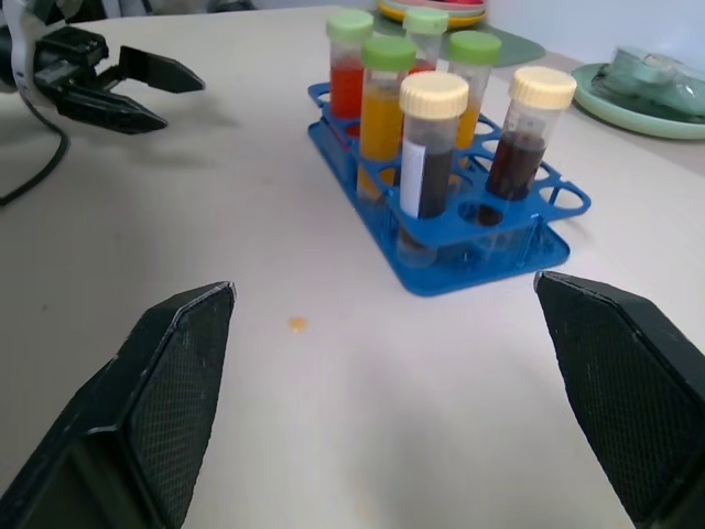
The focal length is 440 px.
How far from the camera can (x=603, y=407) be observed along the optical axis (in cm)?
7.5

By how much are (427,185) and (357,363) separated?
103 mm

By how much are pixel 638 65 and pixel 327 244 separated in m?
0.414

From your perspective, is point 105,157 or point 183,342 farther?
point 105,157

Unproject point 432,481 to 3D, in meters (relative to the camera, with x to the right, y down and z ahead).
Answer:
(0.035, 0.093, 0.184)

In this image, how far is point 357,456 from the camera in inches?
7.58

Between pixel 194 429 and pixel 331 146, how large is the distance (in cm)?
31.9

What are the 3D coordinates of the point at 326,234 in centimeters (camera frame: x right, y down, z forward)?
(-1.6, -2.0, 31.1)

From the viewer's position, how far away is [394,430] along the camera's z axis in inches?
7.95

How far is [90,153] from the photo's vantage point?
0.374m

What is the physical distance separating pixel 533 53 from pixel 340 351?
643 millimetres

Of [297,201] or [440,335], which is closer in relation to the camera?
[440,335]

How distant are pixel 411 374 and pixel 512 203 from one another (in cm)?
12.5

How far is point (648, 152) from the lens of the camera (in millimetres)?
440

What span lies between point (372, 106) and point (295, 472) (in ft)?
0.707

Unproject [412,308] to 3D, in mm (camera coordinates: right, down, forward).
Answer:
(38, 27, 262)

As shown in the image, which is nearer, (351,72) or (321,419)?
(321,419)

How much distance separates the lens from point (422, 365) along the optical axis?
0.231 metres

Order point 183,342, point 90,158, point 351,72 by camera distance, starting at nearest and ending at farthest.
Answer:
point 183,342 < point 351,72 < point 90,158

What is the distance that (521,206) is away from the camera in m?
0.268

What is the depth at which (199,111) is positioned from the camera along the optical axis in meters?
0.445

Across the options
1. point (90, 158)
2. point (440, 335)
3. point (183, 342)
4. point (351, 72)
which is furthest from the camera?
point (90, 158)

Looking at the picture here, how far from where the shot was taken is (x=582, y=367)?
8.2 centimetres
